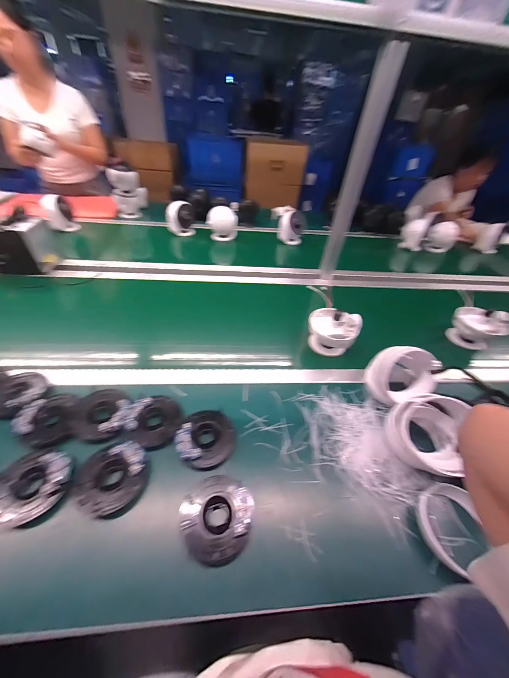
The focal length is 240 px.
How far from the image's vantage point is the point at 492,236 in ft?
4.00

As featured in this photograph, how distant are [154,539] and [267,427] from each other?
0.24 m

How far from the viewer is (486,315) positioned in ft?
2.23

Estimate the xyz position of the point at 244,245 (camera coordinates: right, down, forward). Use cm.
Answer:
(-5.4, -48.6, 126.3)

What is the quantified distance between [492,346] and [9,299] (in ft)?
7.61

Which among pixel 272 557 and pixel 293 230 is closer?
pixel 272 557

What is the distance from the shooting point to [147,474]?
1.303 feet

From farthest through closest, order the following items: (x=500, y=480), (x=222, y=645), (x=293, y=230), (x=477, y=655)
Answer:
(x=293, y=230), (x=222, y=645), (x=477, y=655), (x=500, y=480)

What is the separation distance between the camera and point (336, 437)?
0.48 meters

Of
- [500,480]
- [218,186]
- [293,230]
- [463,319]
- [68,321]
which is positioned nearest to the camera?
[500,480]

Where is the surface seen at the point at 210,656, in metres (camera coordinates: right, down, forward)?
(-0.083, 0.590, 0.453)

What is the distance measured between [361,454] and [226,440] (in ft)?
0.82

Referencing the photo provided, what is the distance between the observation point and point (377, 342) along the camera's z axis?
1.14m

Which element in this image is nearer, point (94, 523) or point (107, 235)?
point (94, 523)

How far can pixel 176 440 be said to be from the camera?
0.42m

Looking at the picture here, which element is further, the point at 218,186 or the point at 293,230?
the point at 218,186

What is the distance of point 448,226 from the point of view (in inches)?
48.80

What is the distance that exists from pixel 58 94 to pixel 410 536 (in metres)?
2.10

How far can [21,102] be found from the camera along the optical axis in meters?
1.18

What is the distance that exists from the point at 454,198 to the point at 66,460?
2.35m

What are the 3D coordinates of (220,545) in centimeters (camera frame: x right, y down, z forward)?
(-4.6, 28.3, 33.5)

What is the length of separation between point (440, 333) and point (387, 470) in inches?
23.69

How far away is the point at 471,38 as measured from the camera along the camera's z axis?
530 mm
